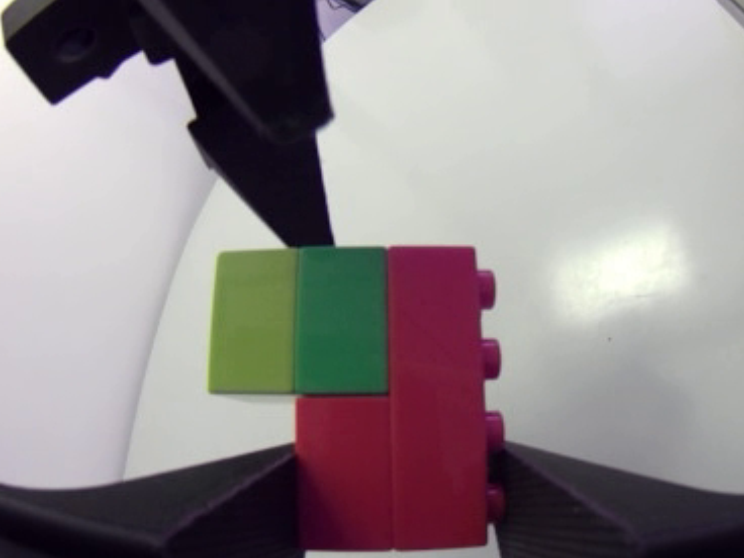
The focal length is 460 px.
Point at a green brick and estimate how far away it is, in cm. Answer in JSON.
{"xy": [342, 322], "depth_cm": 8.5}
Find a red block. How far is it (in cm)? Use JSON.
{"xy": [342, 423], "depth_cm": 8.1}
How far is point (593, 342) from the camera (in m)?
0.221
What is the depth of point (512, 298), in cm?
26.5
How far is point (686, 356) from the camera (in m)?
0.185
